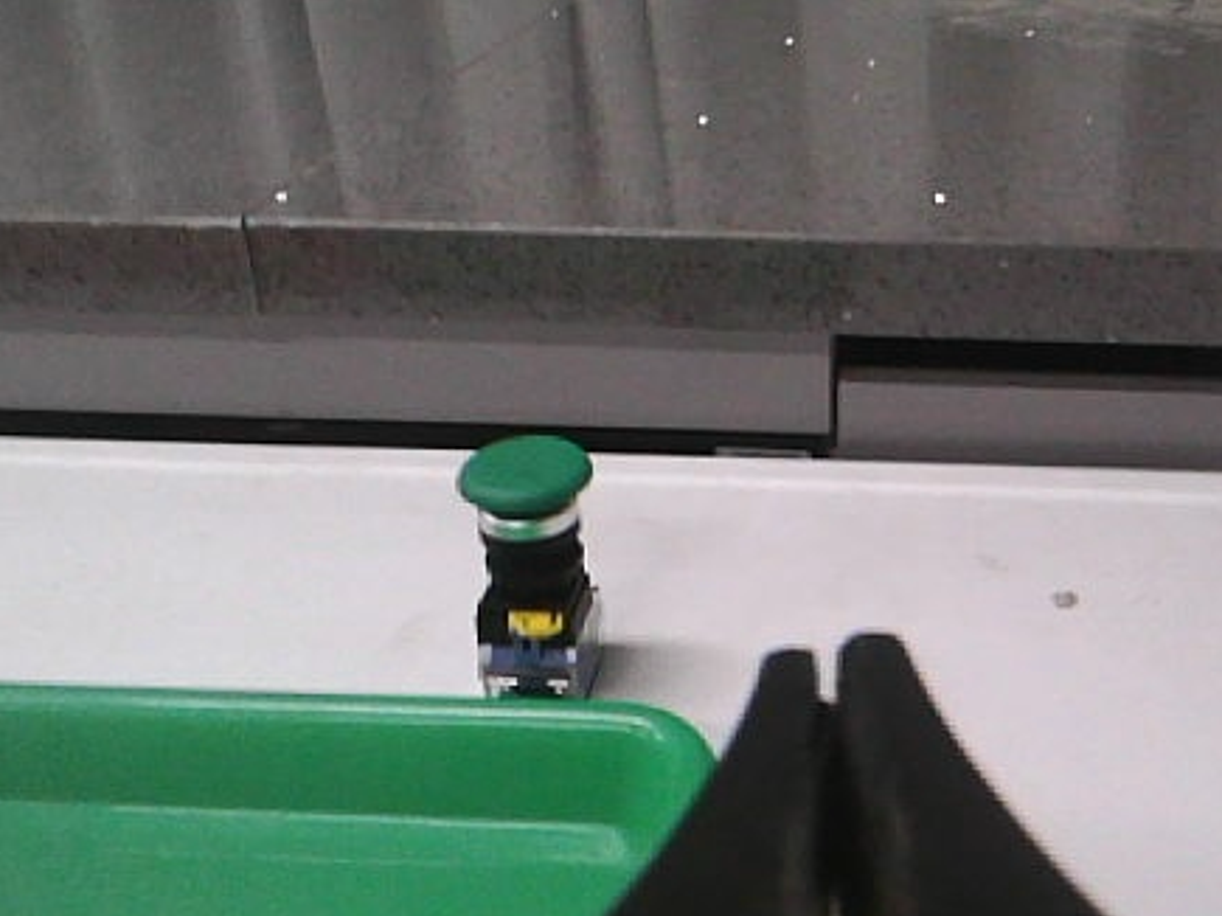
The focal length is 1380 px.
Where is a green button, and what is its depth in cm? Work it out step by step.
Location: (532, 473)
Endpoints: (459, 477), (591, 477)
Span in the image = 591 − 459 = 132 px
Real span ≈ 3.7 cm
Distance from the camera = focal length × real span ÷ span in the image = 1380 × 3.7 ÷ 132 = 38.7 cm
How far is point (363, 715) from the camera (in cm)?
37.6
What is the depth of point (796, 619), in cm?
46.4
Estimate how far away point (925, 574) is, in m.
0.486
